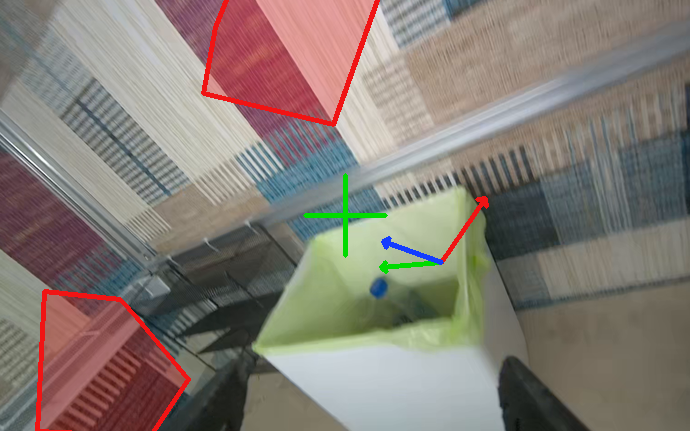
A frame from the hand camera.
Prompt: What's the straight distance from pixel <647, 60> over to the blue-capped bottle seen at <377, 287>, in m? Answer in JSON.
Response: {"result_m": 0.459}

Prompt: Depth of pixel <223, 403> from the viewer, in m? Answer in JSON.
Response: {"result_m": 0.086}

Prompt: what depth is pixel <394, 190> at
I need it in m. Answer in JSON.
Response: {"result_m": 0.541}

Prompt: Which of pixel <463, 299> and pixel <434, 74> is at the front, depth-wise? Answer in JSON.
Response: {"result": "pixel <463, 299>"}

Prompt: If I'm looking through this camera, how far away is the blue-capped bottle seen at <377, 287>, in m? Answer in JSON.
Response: {"result_m": 0.546}

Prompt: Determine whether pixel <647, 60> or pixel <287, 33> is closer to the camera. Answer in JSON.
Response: {"result": "pixel <647, 60>"}

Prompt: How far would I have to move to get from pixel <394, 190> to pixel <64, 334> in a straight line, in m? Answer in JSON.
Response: {"result_m": 0.730}

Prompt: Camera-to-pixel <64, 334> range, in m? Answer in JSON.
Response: {"result_m": 0.699}

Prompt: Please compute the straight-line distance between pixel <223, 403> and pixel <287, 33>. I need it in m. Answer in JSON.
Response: {"result_m": 0.446}

